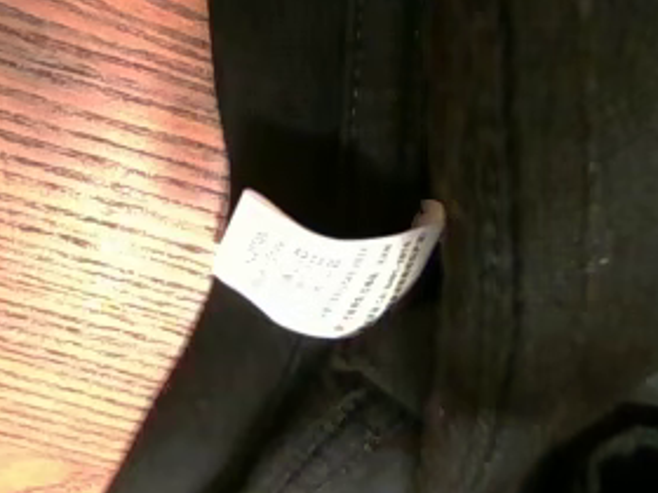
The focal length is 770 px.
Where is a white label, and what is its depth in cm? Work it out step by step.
Location: (325, 282)
Edge pixels: (217, 260), (421, 271)
Size in pixels = √((421 − 217)² + (271 − 260)²) = 204 px
Actual size ≈ 3.1 cm
Depth = focal length × actual size ÷ size in pixels = 770 × 3.1 ÷ 204 = 11.7 cm
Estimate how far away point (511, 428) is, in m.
0.122
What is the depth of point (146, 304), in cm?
13.2
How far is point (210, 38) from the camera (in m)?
0.105
